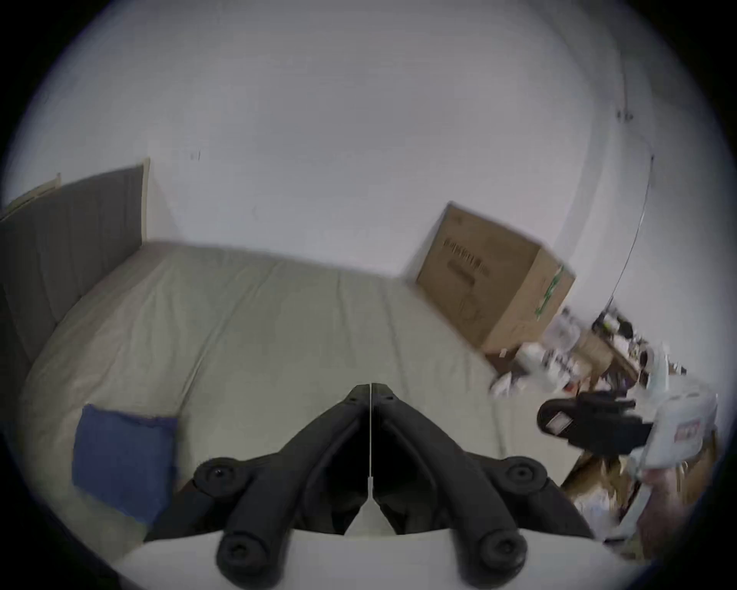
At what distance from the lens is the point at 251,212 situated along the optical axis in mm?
837

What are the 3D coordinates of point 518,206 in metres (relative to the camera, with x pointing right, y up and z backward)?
(1.030, 0.615, -1.189)

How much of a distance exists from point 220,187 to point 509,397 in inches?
55.68

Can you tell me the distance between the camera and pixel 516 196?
1146 millimetres

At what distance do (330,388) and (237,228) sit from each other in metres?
0.83

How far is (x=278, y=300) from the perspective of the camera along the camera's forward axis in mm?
680

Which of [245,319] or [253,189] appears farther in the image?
[253,189]

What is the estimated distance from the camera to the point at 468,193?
1.07 meters

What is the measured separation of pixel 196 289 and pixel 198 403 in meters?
0.41

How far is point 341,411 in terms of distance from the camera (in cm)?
8.7

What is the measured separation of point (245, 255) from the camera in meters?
0.86

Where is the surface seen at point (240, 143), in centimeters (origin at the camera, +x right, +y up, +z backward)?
(-53.1, 63.3, -66.0)

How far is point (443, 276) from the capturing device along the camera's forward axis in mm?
1080

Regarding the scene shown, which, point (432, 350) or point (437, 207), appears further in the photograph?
point (437, 207)

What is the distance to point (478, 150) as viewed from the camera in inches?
36.95

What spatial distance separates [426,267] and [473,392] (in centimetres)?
78.7

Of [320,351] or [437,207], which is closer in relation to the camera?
[320,351]

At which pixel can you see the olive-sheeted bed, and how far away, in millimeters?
[279, 319], 604 millimeters
